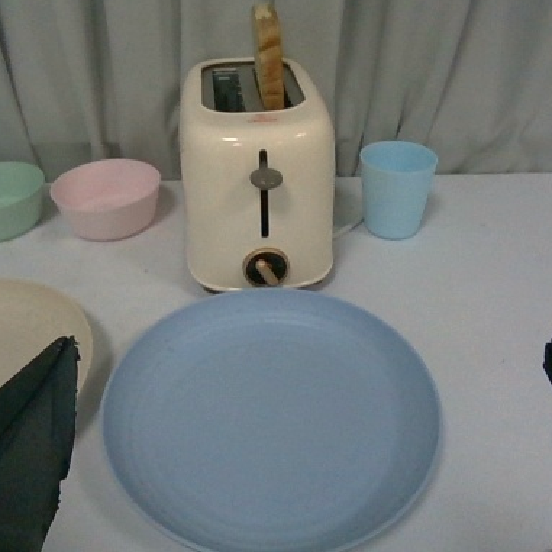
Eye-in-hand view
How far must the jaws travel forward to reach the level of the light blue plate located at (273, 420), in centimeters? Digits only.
19.3
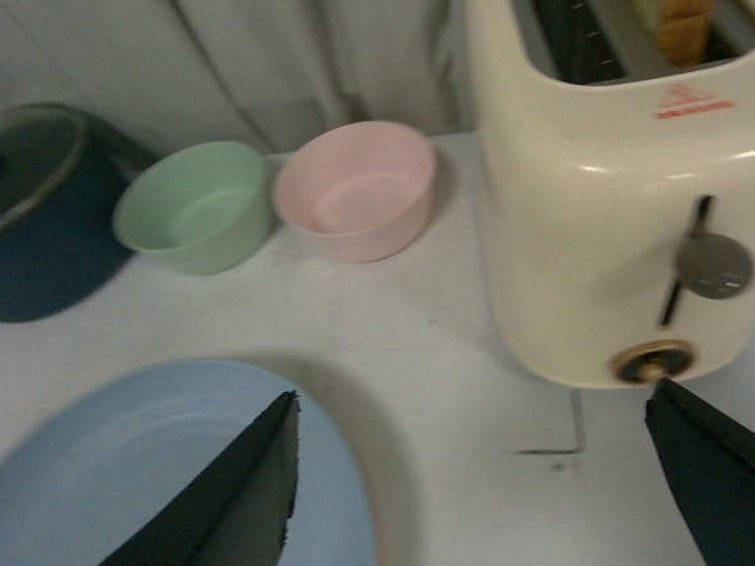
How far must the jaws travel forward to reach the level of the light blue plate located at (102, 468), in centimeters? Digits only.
12.6
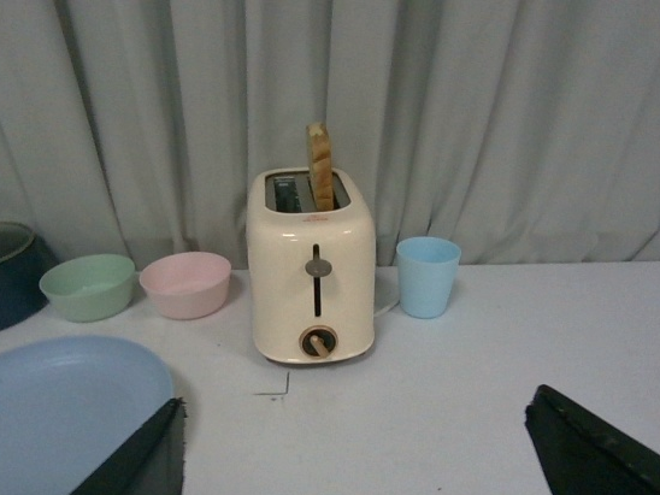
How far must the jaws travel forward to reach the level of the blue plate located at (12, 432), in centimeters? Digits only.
23.6
